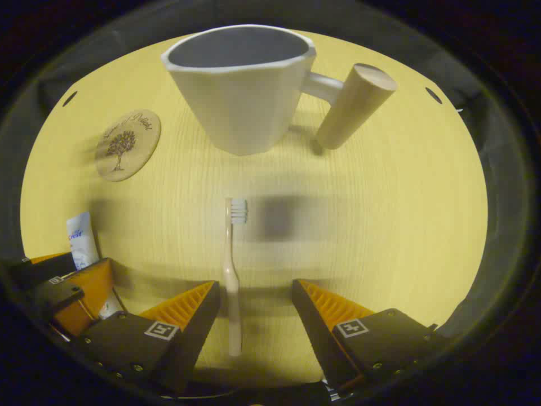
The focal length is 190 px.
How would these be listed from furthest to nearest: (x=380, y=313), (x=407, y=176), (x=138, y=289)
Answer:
(x=407, y=176) > (x=138, y=289) > (x=380, y=313)

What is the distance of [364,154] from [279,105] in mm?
116

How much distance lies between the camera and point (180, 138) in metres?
0.147

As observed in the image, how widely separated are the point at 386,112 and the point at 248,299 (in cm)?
28.5

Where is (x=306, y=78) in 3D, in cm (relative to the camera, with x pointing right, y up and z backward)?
(2.1, 7.5, -7.3)

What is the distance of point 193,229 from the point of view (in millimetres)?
140

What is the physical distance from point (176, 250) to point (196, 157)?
95 mm

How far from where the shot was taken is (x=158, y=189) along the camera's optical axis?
14.0cm

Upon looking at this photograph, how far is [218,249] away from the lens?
5.51 inches

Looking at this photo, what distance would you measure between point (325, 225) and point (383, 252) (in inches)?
2.96

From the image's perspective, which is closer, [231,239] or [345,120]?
[345,120]

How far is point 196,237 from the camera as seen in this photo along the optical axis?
13.9cm

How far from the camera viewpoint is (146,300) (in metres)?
0.126

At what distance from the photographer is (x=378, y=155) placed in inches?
6.31

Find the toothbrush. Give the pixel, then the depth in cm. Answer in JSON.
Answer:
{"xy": [233, 282], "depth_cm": 13.7}

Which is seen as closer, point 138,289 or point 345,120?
point 345,120

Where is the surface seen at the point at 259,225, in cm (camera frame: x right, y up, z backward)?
(-0.9, -2.1, -14.5)

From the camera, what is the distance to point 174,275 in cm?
13.3
